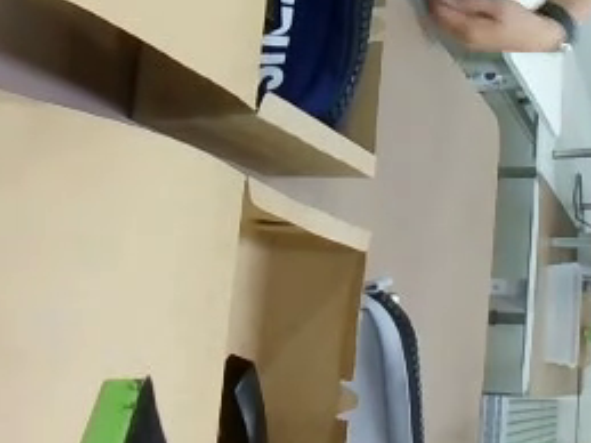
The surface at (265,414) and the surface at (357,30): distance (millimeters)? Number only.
292

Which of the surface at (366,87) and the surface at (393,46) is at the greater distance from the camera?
surface at (393,46)

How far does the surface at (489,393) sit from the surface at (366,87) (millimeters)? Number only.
1648

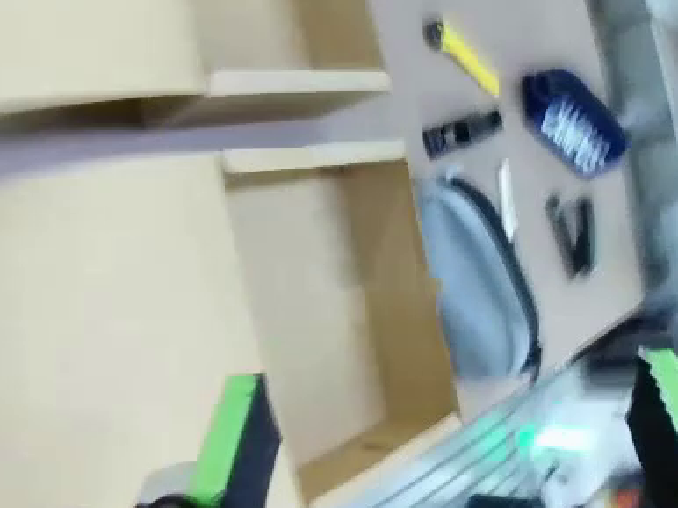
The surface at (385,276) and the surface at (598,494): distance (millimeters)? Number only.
701

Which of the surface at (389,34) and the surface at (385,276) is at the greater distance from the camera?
surface at (389,34)

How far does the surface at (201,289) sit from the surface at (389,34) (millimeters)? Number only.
397

